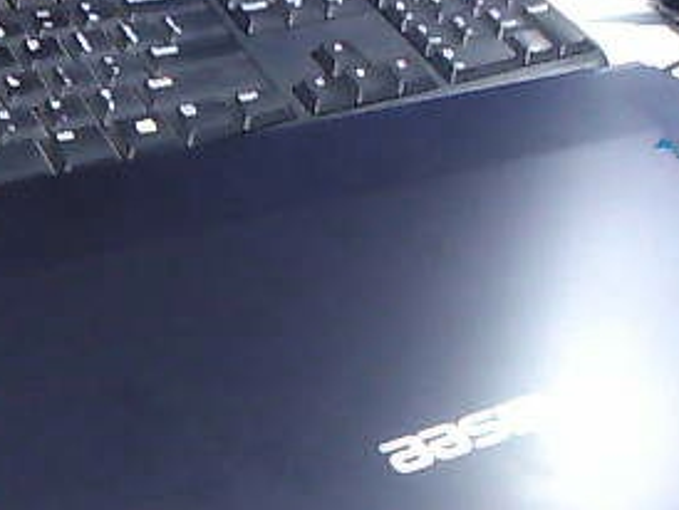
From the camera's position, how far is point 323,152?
36.5 centimetres

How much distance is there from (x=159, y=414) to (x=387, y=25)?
0.881 ft

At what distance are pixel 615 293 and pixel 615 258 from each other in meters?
0.018

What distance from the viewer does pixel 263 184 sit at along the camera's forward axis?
13.61 inches

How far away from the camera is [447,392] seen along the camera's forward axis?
10.11 inches

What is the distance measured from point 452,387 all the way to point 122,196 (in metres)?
0.131

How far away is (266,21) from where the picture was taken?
1.518 feet

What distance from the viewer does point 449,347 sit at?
27.1cm

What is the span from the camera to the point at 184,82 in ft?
1.385

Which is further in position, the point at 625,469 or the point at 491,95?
the point at 491,95

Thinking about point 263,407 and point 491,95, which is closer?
point 263,407

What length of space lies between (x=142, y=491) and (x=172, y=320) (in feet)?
0.203

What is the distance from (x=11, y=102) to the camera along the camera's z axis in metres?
0.399

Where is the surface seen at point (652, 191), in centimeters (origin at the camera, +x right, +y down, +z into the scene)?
(9.4, -1.9, 34.3)

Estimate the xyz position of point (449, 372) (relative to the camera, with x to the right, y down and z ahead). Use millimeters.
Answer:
(26, 27, 263)

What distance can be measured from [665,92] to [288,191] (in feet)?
0.513

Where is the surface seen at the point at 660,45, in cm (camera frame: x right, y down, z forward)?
(15.1, -9.9, 53.3)

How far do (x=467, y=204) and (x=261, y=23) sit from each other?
16.4 centimetres

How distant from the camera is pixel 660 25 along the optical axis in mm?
556

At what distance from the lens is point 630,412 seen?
0.824 ft
